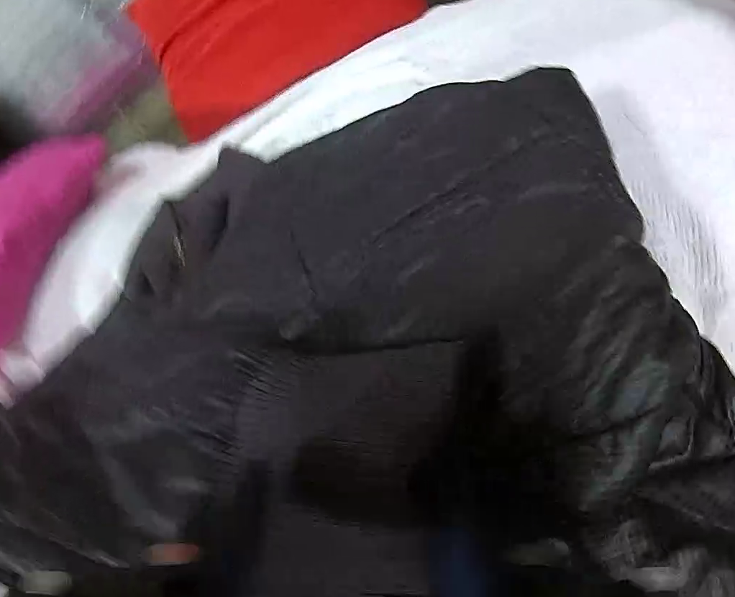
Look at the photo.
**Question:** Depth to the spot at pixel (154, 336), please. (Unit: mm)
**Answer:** 253 mm from the camera.

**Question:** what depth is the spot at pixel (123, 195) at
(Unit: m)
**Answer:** It's 0.471 m away.

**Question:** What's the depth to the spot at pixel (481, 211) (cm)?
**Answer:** 15.5 cm, roughly.

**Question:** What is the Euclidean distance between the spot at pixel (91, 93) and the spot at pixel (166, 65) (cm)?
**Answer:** Roughly 27.7 cm in a straight line.

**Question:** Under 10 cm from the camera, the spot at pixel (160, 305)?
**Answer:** No

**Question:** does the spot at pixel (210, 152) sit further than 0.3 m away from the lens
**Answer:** Yes

